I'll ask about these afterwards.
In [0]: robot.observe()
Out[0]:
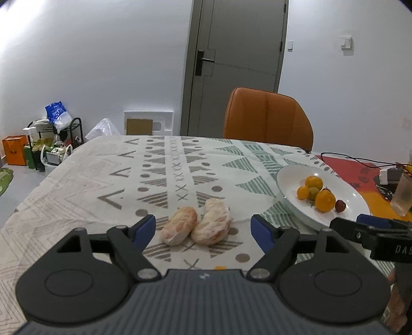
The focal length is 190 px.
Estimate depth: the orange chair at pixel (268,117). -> About 33.1 inches.
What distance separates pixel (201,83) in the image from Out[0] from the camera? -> Around 61.6 inches.
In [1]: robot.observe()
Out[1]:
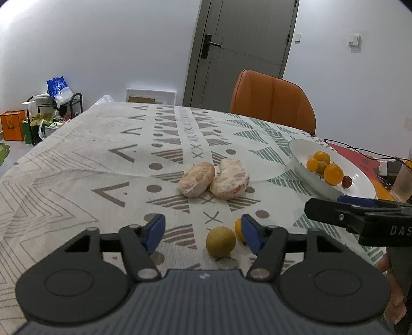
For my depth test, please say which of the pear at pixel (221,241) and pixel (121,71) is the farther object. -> Farther: pixel (121,71)
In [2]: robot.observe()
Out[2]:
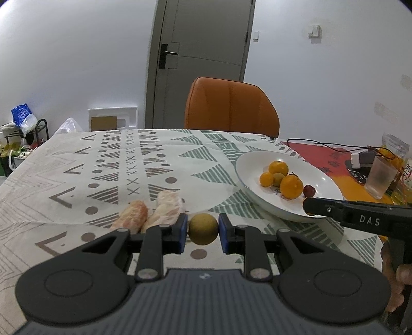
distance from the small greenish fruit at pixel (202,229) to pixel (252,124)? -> Straight line: 32.7 inches.
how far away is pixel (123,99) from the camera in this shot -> Pixel (123,99) sits about 58.3 inches away.
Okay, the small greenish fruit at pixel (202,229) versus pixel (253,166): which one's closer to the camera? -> The small greenish fruit at pixel (202,229).
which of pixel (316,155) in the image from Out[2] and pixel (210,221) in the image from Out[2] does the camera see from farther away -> Pixel (316,155) in the image from Out[2] lies farther out.
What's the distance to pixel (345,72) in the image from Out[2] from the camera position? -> Approximately 26.8 inches.
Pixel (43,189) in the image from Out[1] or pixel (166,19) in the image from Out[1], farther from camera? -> Pixel (166,19) in the image from Out[1] is the farther one.
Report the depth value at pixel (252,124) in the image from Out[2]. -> Approximately 34.5 inches.
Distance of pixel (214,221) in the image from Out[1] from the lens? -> The camera is 7.8 inches from pixel (214,221) in the image from Out[1].
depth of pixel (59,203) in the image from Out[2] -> 8.5 inches from the camera.
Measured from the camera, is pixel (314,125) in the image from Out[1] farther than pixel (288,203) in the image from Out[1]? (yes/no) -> Yes
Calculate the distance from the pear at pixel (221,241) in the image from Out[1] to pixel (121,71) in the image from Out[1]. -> Straight line: 69.2 inches.
